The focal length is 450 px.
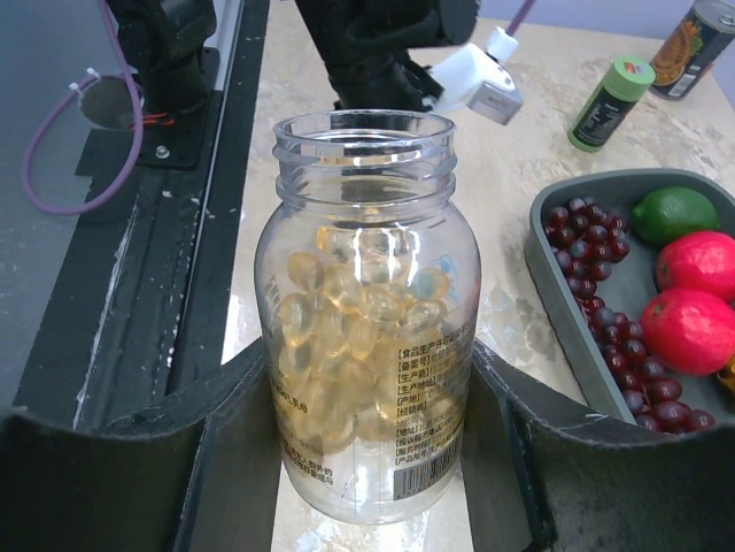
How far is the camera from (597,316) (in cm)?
42.1

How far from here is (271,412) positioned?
11.4 cm

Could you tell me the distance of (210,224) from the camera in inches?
18.06

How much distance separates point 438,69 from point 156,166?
0.306 meters

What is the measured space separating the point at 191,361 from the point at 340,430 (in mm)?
331

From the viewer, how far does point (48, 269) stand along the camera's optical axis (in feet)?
1.322

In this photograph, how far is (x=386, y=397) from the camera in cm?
9.5

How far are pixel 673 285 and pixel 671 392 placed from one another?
0.125 meters

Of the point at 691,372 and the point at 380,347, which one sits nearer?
the point at 380,347

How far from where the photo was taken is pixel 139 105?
463 millimetres

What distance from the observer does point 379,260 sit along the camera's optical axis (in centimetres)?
8.5

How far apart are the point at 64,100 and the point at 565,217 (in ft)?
1.830

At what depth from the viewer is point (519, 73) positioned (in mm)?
649

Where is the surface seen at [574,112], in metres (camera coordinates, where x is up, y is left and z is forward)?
(0.237, -0.275, 0.622)

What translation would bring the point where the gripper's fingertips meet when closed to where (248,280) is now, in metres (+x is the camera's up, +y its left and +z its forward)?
(0.021, 0.121, 0.284)

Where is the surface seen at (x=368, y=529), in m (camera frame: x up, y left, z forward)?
(-0.189, 0.007, 0.345)

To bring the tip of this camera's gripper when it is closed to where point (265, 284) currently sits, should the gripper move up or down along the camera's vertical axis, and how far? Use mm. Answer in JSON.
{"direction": "up", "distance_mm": 18}

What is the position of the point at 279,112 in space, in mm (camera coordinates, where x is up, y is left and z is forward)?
(207, 117, 545)

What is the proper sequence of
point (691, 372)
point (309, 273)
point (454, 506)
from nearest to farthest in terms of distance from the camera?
point (309, 273), point (454, 506), point (691, 372)

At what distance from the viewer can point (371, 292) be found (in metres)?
0.087

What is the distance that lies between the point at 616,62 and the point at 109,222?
1.870ft

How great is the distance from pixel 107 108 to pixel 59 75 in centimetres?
8.4

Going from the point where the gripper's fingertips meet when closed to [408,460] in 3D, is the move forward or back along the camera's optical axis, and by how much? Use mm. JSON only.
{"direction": "back", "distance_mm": 46}

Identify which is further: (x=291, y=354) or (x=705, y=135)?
(x=705, y=135)

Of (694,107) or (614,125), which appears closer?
(614,125)

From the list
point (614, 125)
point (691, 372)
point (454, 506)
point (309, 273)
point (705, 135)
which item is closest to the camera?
point (309, 273)

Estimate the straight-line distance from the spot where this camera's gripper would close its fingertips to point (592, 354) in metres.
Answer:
0.291
